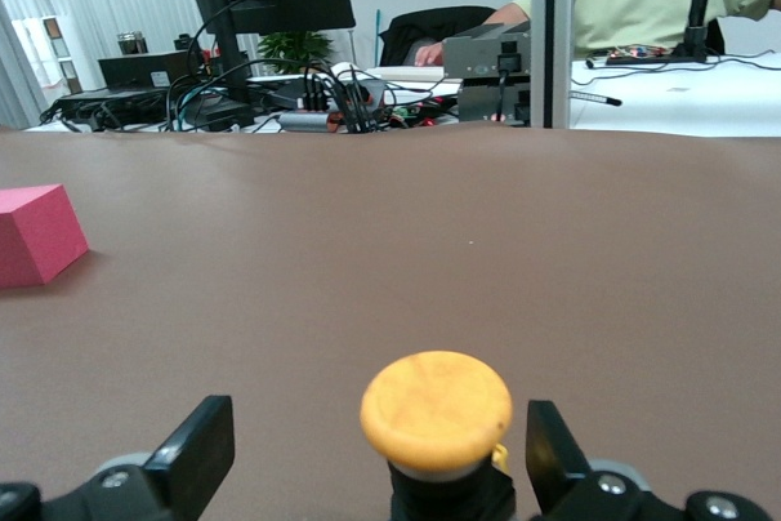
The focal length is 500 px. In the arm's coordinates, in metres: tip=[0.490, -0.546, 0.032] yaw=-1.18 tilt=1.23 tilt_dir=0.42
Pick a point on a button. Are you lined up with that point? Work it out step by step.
Button: at (437, 422)
Going straight down, the gripper lands at: (393, 504)
Gap right in the picture ~ 0.020 m
Gap up in the picture ~ -0.033 m, after correcting for the viewing angle (in raw pixels, the point is above the landing spot)
Picture right, in the arm's axes = (cos(yaw), sin(yaw)) = (cos(-1.18), sin(-1.18)) = (0.381, -0.925)
Picture up, in the arm's axes = (-sin(yaw), cos(yaw)) = (0.925, 0.381)
Move = gap right * picture right + gap up * picture up = 0.020 * (0.381, -0.925) + (-0.033) * (0.925, 0.381) = (-0.023, -0.031) m
Goal = tip + move = (0.490, -0.546) + (-0.023, -0.031) = (0.467, -0.577) m
Length of the move = sqrt((-0.023)**2 + (-0.031)**2) = 0.039 m
Lined up (within 0.02 m)? 0.039 >= 0.02, so no
